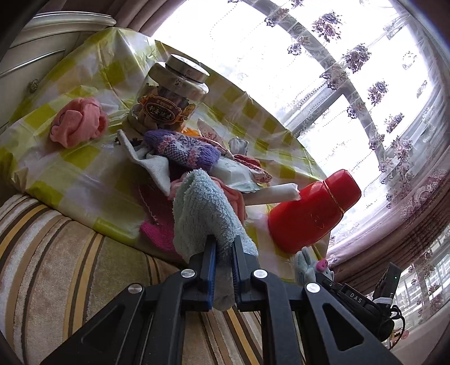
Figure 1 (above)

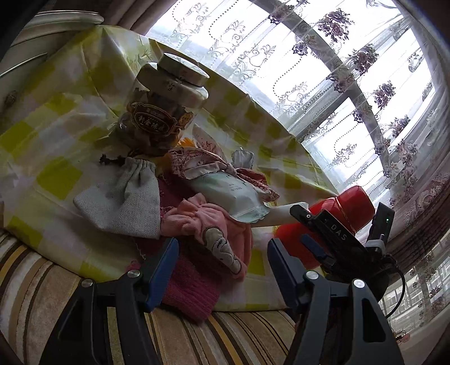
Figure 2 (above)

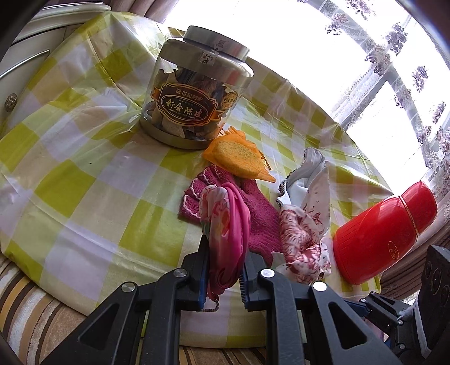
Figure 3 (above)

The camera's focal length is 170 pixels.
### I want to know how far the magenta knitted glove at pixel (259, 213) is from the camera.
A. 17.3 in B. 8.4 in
B

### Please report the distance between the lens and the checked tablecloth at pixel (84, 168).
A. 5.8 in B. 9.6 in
A

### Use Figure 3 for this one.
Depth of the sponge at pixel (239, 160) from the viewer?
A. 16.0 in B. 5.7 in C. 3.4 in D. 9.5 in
D

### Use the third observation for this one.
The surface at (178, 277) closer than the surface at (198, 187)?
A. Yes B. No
A

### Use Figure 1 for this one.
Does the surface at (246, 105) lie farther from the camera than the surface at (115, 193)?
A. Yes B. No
A

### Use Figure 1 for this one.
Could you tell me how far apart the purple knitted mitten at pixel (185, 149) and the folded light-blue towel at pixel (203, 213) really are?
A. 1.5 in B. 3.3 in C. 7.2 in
C

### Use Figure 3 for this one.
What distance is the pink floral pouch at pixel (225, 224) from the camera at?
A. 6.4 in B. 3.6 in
B

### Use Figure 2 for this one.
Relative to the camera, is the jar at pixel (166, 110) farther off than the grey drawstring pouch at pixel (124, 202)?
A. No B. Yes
B

